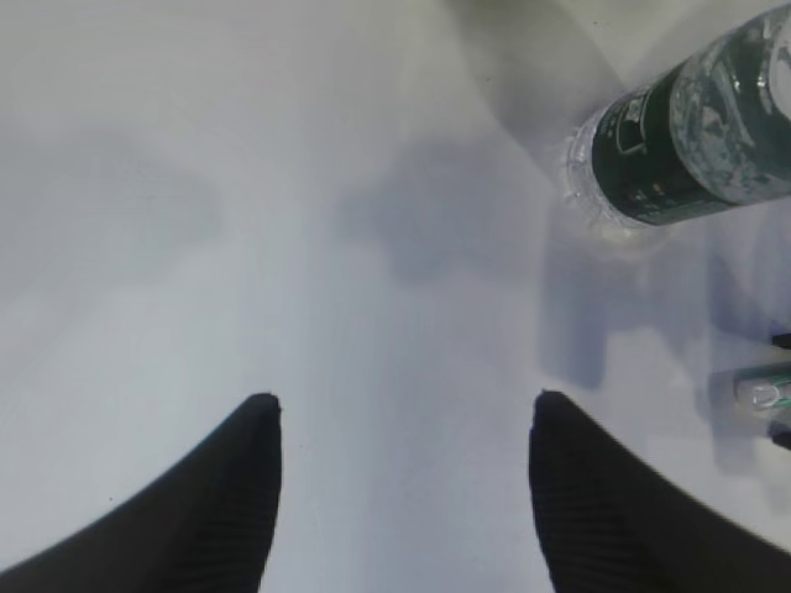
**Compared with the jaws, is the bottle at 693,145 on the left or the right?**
Right

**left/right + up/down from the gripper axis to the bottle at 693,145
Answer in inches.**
3.6 in to the right / 1.7 in up

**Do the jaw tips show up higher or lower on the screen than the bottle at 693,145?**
Lower

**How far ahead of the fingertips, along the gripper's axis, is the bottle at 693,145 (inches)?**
3.7 in

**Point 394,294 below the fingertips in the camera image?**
No

